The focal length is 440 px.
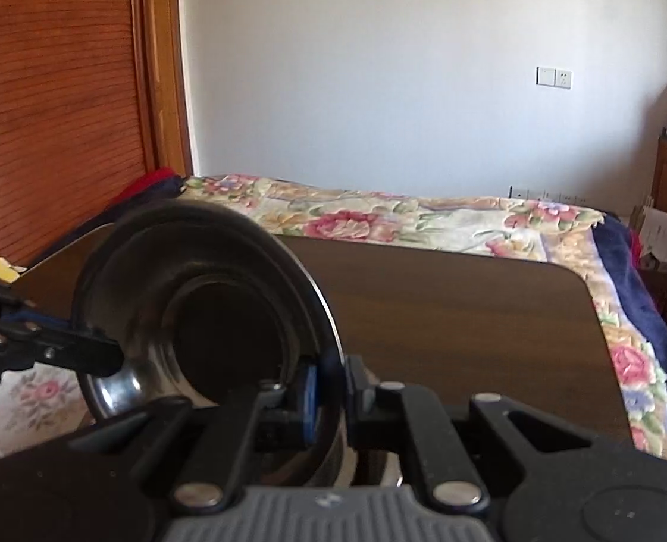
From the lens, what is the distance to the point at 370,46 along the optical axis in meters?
1.908

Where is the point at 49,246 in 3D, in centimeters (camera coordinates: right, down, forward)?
(-78.2, -6.5, 103.0)

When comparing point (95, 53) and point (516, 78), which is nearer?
point (95, 53)

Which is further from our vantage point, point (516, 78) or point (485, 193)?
point (485, 193)

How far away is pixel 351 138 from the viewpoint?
2.145m

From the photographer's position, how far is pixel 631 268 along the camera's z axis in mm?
1017

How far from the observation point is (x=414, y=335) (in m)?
0.363

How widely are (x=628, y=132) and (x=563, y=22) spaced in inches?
23.70

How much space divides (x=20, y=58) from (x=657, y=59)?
245.2cm

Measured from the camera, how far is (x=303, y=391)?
0.105 meters

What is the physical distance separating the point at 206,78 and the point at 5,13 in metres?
1.573

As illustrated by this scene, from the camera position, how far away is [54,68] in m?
0.925

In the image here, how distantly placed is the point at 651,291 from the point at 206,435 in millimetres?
2010

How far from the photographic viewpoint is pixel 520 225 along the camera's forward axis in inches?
48.06

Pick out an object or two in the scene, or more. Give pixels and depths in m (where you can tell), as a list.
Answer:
- bed (416,216): 1.324 m
- white flower-patterned dish (25,403)

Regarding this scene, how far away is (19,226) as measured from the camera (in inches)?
36.29

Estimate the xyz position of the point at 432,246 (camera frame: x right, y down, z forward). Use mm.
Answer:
(261, -65, 1141)

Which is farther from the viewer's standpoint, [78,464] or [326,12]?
[326,12]
